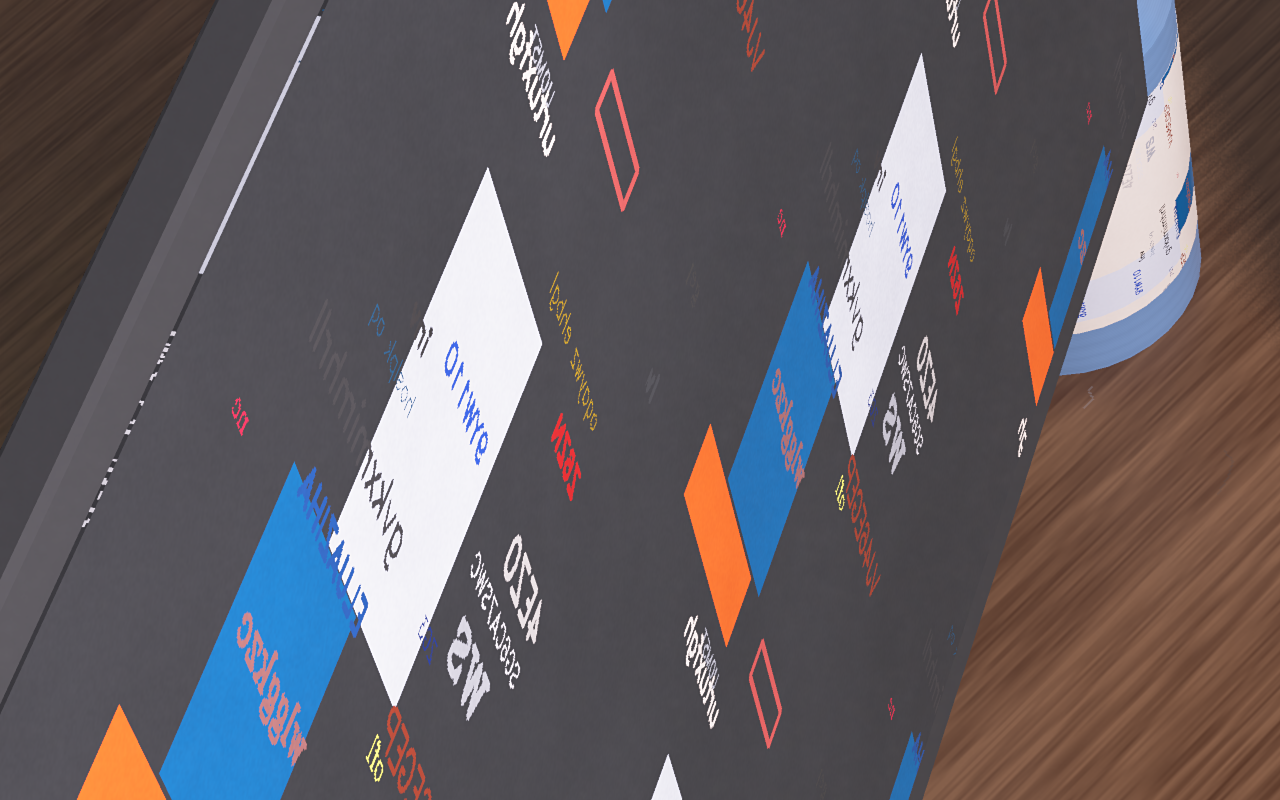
- Tell me the distance from the viewpoint to point 1251,227. Use a full sentence.
- The picture puts point 1251,227 at a depth of 39.7 in.
- Tell me the distance from the viewpoint to point 97,24. Use a full sentence.
- The picture puts point 97,24 at a depth of 43.7 in.
- Tell me the distance from the viewpoint to point 273,508. Use a full sentence.
- The picture puts point 273,508 at a depth of 19.5 in.
- Tell me the distance from the viewpoint to point 1072,725. Use a full sentence.
- The picture puts point 1072,725 at a depth of 36.9 in.
